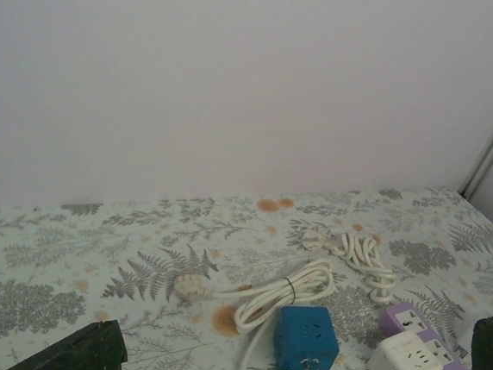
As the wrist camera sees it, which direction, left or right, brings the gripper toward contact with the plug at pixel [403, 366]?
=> right
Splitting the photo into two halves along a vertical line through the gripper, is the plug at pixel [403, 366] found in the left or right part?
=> right
